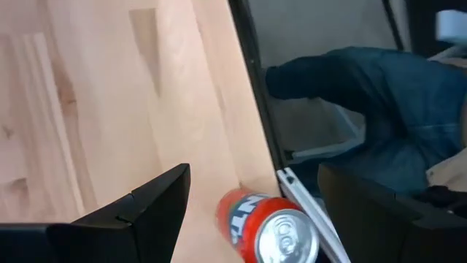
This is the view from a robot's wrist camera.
**Question:** How far apart sideways are the gripper tips and the red can at (x=266, y=228), and in what direction?
**Answer:** right by 1.5 centimetres

**Question:** find the forward offset of the red can at (x=266, y=228) from the fingertips along the tool axis
[1] 23.9 centimetres [2] 5.6 centimetres [3] 11.6 centimetres
**Answer:** 2

**Question:** Work out whether, in its camera frame, the gripper shifts up or down to point straight at the red can at (x=266, y=228).
[1] up [2] down
**Answer:** 2

